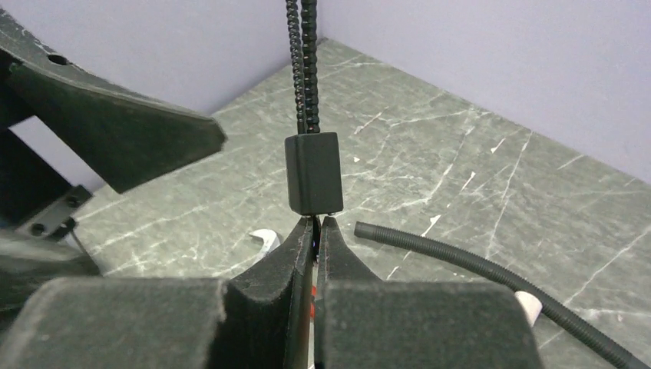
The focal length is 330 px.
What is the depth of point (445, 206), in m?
0.55
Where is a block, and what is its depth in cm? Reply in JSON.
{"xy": [313, 173], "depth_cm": 12.7}
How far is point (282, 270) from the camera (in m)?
0.09
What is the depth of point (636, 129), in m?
0.51
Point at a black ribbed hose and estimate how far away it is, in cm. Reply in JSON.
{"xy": [491, 269], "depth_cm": 45.8}
